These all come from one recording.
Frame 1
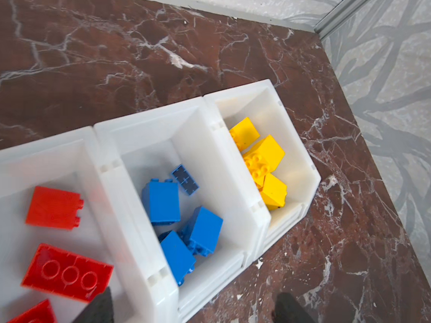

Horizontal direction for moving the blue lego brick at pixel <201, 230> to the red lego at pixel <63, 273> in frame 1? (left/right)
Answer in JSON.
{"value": "left"}
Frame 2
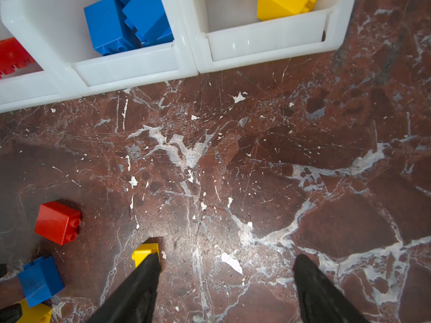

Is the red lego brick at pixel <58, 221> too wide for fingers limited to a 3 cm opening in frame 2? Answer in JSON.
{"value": true}
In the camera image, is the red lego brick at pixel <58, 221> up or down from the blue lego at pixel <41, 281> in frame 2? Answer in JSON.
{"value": "up"}
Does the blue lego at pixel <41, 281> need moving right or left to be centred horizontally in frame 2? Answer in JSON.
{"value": "right"}
